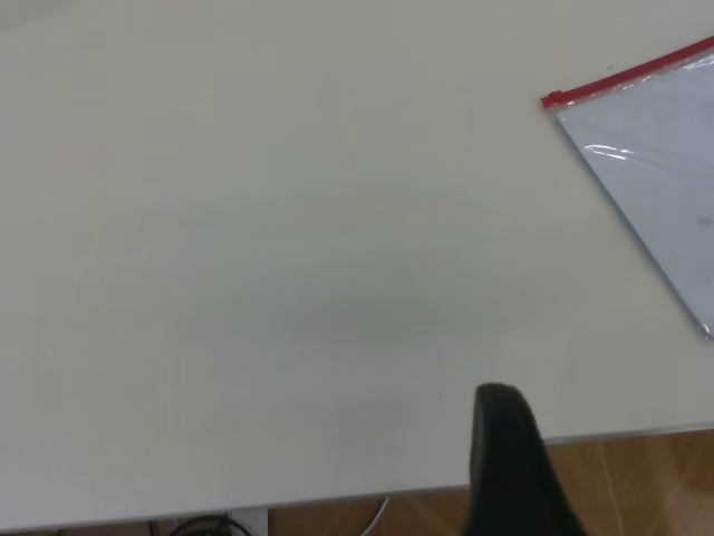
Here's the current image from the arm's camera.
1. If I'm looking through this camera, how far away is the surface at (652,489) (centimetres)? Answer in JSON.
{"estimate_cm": 118.9}
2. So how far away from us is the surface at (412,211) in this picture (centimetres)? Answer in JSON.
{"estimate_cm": 53.6}
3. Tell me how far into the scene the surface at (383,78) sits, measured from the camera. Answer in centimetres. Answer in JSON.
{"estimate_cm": 59.7}
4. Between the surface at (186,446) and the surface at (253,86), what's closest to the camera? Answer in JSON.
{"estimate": "surface at (186,446)"}
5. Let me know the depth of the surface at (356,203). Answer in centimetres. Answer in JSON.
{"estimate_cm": 54.0}
